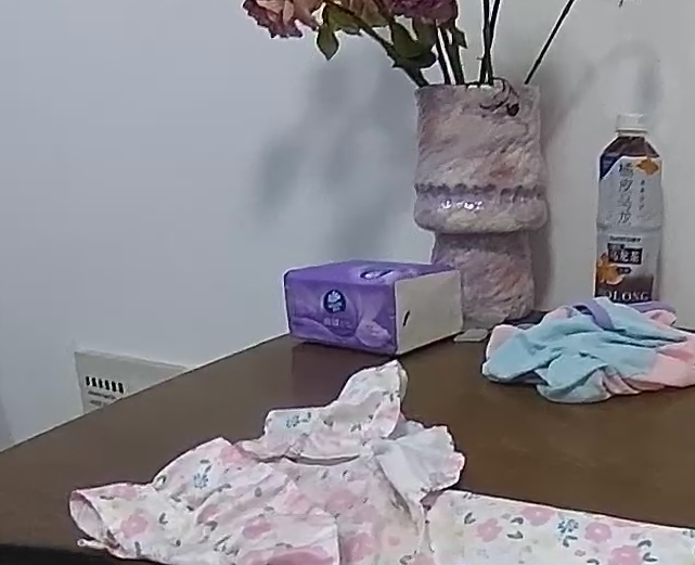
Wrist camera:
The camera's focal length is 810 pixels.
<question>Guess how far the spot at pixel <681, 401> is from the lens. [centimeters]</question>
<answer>55.2</answer>
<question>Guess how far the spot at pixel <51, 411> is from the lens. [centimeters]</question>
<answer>162.1</answer>
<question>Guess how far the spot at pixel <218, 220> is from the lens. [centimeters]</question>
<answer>119.4</answer>
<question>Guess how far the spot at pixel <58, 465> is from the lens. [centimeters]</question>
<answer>53.3</answer>
